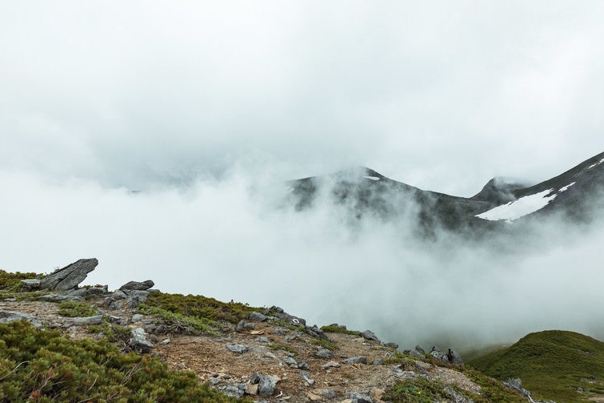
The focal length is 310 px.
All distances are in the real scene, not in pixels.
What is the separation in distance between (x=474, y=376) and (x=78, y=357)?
85.0 ft

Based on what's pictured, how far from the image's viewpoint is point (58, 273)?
31.1 meters

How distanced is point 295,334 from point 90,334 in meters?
14.7

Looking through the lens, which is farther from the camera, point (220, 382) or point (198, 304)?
point (198, 304)

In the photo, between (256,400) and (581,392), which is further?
(581,392)

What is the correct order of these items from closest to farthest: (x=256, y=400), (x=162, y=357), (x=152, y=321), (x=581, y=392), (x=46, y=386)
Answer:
1. (x=46, y=386)
2. (x=256, y=400)
3. (x=162, y=357)
4. (x=152, y=321)
5. (x=581, y=392)

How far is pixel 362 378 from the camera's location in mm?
17946

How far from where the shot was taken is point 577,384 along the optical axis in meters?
75.4

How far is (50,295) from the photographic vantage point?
24.9 m

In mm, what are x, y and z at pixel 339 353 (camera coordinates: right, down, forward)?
(2924, 11814, 23761)

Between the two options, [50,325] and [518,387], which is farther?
[518,387]

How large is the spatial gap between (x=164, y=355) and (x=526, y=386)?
9158 centimetres

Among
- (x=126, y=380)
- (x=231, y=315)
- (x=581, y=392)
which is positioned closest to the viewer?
(x=126, y=380)

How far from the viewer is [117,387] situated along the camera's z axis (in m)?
9.45

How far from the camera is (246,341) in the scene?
72.4 ft

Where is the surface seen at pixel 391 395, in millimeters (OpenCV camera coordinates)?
(4458, 9655, 15211)

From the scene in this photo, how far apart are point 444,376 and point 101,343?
21.7 meters

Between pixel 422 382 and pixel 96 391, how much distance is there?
52.8ft

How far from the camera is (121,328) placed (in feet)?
58.3

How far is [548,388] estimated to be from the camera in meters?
69.4

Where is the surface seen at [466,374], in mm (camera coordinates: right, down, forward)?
(12876, 13624, 23896)

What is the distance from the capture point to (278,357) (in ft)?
62.8

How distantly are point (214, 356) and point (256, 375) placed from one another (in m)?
4.01
